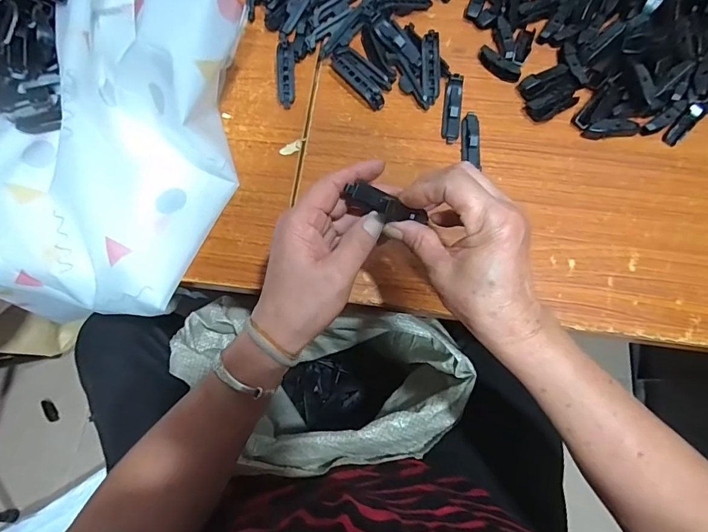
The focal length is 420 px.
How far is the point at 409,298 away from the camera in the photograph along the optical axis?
0.405 meters

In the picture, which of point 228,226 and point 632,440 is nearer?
point 632,440

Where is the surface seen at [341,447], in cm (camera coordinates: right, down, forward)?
(-1.3, 18.8, 43.9)

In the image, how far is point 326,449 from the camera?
0.444 meters

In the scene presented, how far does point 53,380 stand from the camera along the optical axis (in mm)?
947

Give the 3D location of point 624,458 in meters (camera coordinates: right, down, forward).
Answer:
(0.171, 0.122, 0.268)

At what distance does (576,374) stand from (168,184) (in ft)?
1.316

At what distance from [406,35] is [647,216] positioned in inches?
12.12

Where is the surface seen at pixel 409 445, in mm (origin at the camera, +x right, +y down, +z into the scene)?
(60, 192, 454)

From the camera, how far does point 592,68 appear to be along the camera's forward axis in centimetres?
44.9

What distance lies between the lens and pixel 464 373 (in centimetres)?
46.5

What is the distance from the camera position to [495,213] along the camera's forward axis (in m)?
0.263

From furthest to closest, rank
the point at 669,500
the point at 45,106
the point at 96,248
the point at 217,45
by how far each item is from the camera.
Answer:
the point at 45,106, the point at 96,248, the point at 217,45, the point at 669,500

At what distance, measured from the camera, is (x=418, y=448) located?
0.467 m

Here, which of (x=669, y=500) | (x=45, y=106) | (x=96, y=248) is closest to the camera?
(x=669, y=500)

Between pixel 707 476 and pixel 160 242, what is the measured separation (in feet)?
1.509

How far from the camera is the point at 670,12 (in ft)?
1.458

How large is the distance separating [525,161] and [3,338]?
3.007ft

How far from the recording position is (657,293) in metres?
0.400

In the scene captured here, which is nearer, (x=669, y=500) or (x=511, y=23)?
(x=669, y=500)

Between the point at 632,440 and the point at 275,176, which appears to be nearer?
the point at 632,440

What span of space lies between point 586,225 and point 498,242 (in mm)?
214

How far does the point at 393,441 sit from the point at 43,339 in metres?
0.770
